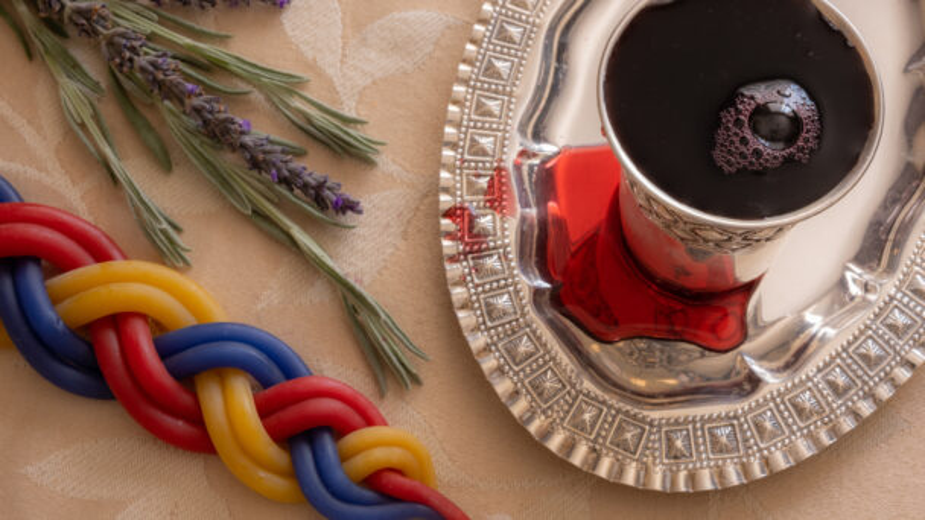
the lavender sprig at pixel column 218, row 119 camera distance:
0.329 m
